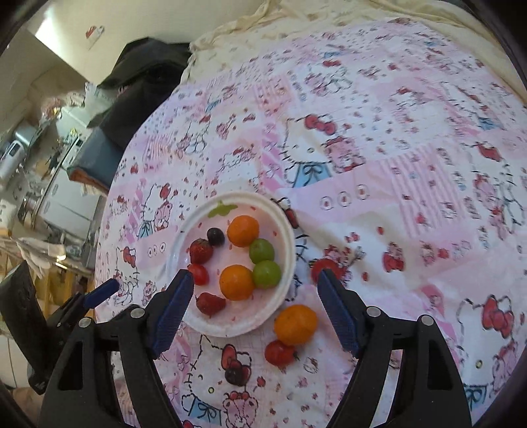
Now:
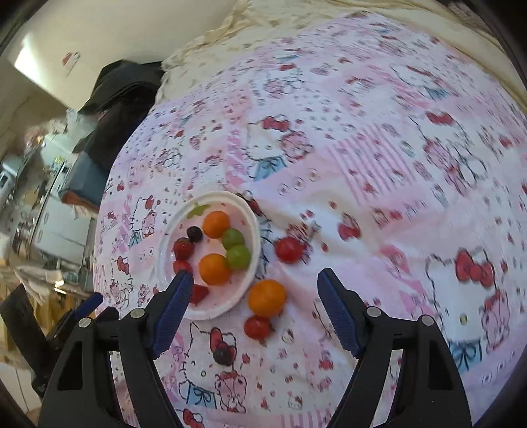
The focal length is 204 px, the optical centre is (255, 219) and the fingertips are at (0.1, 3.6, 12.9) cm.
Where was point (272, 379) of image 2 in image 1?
[287, 405]
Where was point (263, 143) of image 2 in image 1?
[304, 144]
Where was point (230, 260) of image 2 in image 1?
[257, 276]
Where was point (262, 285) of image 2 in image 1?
[291, 309]
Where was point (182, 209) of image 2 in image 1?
[204, 206]
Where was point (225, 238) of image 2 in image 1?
[252, 249]
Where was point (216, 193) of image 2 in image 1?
[245, 194]
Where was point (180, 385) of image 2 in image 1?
[183, 397]
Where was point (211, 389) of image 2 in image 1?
[217, 407]
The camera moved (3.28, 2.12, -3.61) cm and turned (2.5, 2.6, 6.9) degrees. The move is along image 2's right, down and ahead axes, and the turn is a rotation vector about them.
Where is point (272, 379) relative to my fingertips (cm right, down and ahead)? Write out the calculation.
In image 1: (287, 405)
Lens distortion: too large to triangulate
Estimated depth ~ 17.3 cm
Right of the camera ~ 1.9 cm
Down from the camera ~ 17.7 cm
Offset = (right, down, depth) - fingertips = (1.9, 17.7, 17.3) - (0.1, 3.6, 12.9) = (1.8, 14.1, 4.4) cm
Between the fingers? no
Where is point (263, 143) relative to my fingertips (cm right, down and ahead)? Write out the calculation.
In image 1: (304, 144)
Lens distortion: too large to triangulate
Estimated depth ~ 31.5 cm
Right of the camera ~ 1.2 cm
Down from the camera ~ -12.3 cm
Offset = (right, down, depth) - fingertips = (1.2, -12.3, 31.5) - (0.1, 3.6, 12.9) = (1.1, -15.9, 18.6) cm
Between the fingers? no
